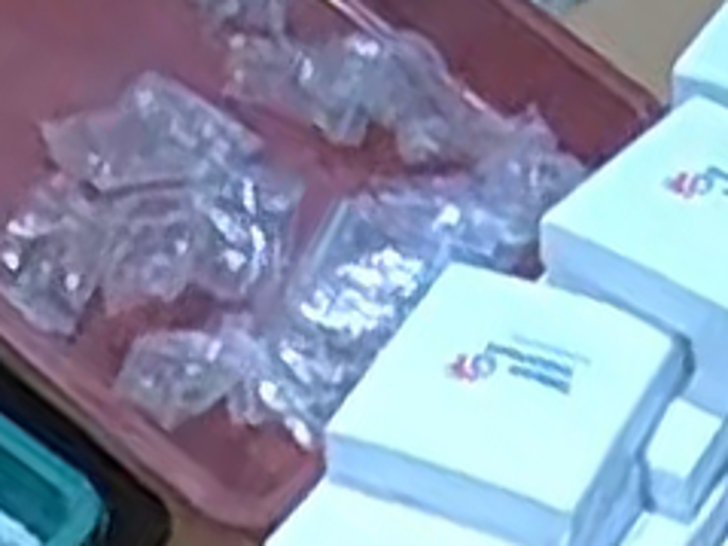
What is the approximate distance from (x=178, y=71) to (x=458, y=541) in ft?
0.88

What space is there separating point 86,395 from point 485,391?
135mm

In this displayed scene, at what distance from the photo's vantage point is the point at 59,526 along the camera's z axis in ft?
2.18

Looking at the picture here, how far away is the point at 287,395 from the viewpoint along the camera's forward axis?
2.347 ft

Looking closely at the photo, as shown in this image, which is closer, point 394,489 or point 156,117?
point 394,489

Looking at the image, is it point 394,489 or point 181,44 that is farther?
point 181,44

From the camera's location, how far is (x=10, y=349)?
0.67 m

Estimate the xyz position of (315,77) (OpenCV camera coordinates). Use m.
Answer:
(-0.020, -0.078, 0.791)

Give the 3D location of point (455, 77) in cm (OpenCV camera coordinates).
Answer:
(3.7, -8.0, 80.5)

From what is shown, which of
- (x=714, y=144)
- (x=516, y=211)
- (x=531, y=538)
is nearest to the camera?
(x=531, y=538)

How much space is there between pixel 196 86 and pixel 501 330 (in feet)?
0.68

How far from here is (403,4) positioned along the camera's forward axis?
0.81 metres

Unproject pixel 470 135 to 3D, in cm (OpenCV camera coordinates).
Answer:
(4.3, -5.5, 78.7)

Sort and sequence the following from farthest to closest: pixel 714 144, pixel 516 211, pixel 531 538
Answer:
pixel 516 211 → pixel 714 144 → pixel 531 538

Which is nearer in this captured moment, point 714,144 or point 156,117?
point 714,144

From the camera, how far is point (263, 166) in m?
0.76

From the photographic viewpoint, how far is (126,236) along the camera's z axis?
0.73 meters

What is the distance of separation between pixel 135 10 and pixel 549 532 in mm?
315

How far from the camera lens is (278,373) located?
0.72m

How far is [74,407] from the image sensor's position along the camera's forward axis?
660 mm

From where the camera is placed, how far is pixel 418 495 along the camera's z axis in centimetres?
60.3

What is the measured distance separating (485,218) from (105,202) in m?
0.14

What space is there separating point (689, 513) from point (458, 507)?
0.08m
